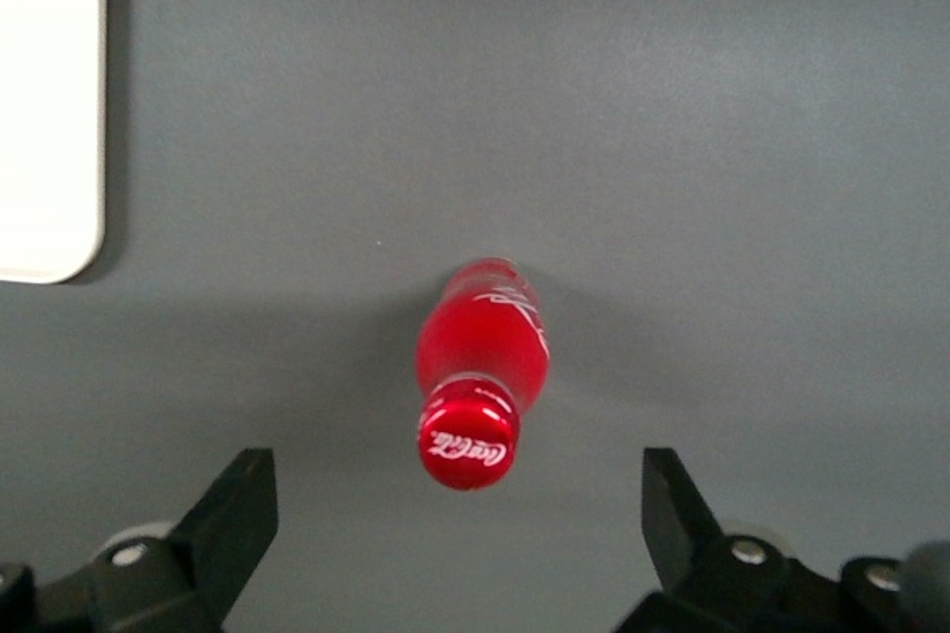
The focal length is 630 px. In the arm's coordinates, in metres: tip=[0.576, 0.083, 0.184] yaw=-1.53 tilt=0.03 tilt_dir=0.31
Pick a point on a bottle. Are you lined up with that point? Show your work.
Bottle: at (481, 350)
Where the gripper would land: (456, 436)
Error right in the picture ≈ 0.006 m
Error up in the picture ≈ 0.013 m
Picture right, in the arm's axes = (cos(yaw), sin(yaw)) = (cos(-1.53), sin(-1.53)) = (0.041, -0.999)
Picture up, in the arm's axes = (-sin(yaw), cos(yaw)) = (0.999, 0.041)
Move = error right · picture right + error up · picture up = 0.006 · (0.041, -0.999) + 0.013 · (0.999, 0.041) = (0.013, -0.005) m
New position = tip + move = (0.576, 0.083) + (0.013, -0.005) = (0.589, 0.078) m
Distance to move = √(0.013² + (-0.005)²) = 0.014 m
Lined up (within 0.02 m)? 0.014 < 0.02, so yes
